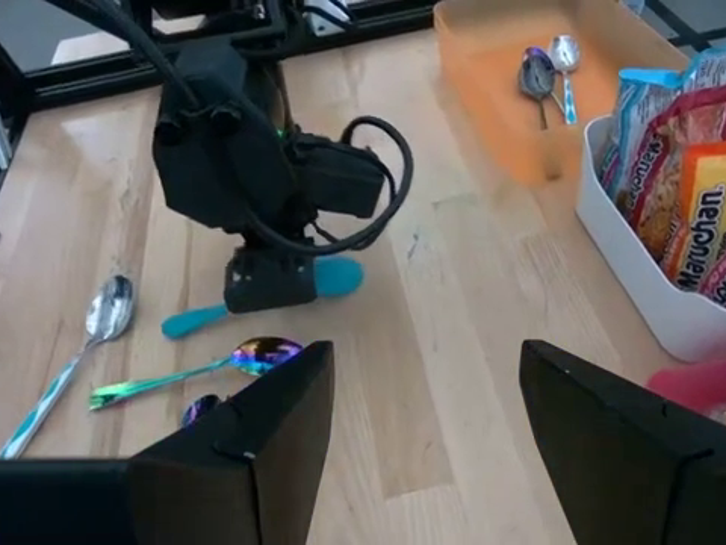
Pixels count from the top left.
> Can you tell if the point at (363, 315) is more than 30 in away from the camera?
nope
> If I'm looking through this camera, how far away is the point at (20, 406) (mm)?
398 mm
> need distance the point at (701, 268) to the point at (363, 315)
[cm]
24.6 cm
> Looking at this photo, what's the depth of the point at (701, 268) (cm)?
32.3 cm
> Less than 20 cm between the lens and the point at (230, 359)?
nope
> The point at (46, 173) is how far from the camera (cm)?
57.7 cm
